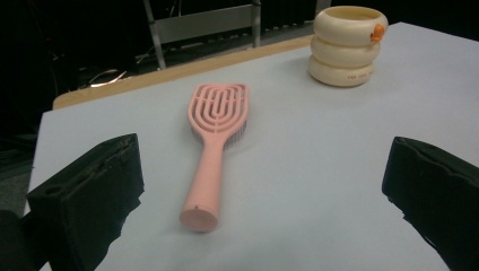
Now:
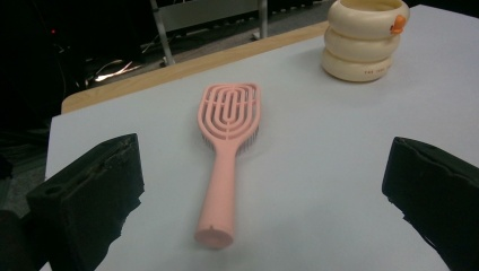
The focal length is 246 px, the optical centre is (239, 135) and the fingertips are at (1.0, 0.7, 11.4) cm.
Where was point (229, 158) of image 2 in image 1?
[216, 149]
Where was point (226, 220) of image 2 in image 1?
[211, 202]
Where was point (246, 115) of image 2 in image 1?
[235, 111]
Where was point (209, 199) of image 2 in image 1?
[195, 183]
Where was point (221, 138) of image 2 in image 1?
[210, 131]
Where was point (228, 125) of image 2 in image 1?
[217, 120]
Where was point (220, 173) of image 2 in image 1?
[208, 161]
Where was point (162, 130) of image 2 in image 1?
[153, 126]
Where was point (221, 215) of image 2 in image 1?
[207, 197]
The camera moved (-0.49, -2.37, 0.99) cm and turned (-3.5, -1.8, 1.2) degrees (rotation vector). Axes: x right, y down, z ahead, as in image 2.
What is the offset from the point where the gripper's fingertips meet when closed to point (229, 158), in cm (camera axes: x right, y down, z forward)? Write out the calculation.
In image 1: (216, 149)
Lens distortion: small
Corrected for the turn = (216, 149) rotated by (3.5, 1.8, -1.2) degrees = (224, 134)
Parallax in y = 134 - 158 = -24 px
Pixels from centre = 134 - 135 = -1 px
Depth = (focal length * move down - pixels from centre * move ahead) / parallax = (246 * (-2.37) - (-1) * 0.99) / (-24) = (-583.02 - (-0.99)) / (-24) = -582.03 / (-24) = 24.3 cm
Right of the camera = (x - centre x) * depth / focal length = (229 - 239) * 24.3 / 246 = -1.0 cm
Down from the camera = (y - centre y) * depth / focal length = (158 - 135) * 24.3 / 246 = 2.3 cm
From the fingertips = (right, down, depth) - fingertips = (-1.0, 2.3, 24.3) - (1.0, 0.7, 11.4) = (-2.0, 1.6, 12.9) cm
Between the fingers? no
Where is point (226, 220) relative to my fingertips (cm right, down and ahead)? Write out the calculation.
In image 1: (211, 202)
Lens distortion: small
Corrected for the turn = (211, 202) rotated by (3.5, 1.8, -1.2) degrees = (220, 186)
Parallax in y = 186 - 220 = -34 px
Pixels from centre = 186 - 135 = 51 px
Depth = (focal length * move down - pixels from centre * move ahead) / parallax = (246 * (-2.37) - 51 * 0.99) / (-34) = (-583.02 - 50.49) / (-34) = -633.51 / (-34) = 18.6 cm
Right of the camera = (x - centre x) * depth / focal length = (226 - 239) * 18.6 / 246 = -1.0 cm
Down from the camera = (y - centre y) * depth / focal length = (220 - 135) * 18.6 / 246 = 6.4 cm
From the fingertips = (right, down, depth) - fingertips = (-1.0, 6.4, 18.6) - (1.0, 0.7, 11.4) = (-2.0, 5.7, 7.2) cm
Between the fingers? no
